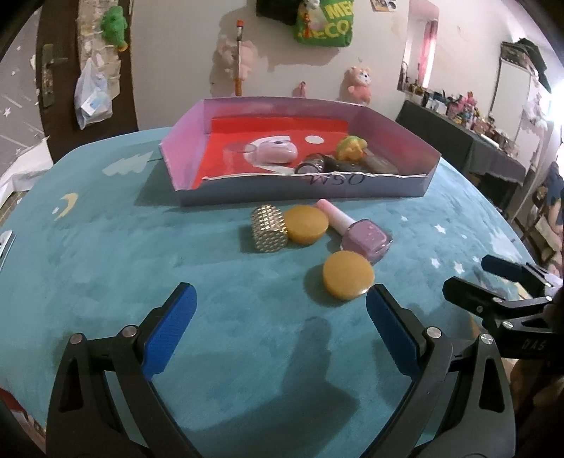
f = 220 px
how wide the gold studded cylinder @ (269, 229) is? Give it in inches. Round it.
approximately 1 inch
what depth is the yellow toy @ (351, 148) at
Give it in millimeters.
approximately 272 millimeters
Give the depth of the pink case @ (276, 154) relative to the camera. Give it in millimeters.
approximately 263 millimeters
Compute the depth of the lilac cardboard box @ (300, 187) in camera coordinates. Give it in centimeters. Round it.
approximately 20 centimeters
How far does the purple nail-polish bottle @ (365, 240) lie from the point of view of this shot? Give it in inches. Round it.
approximately 6 inches
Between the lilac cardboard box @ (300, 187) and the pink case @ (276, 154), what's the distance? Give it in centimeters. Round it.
approximately 8 centimeters
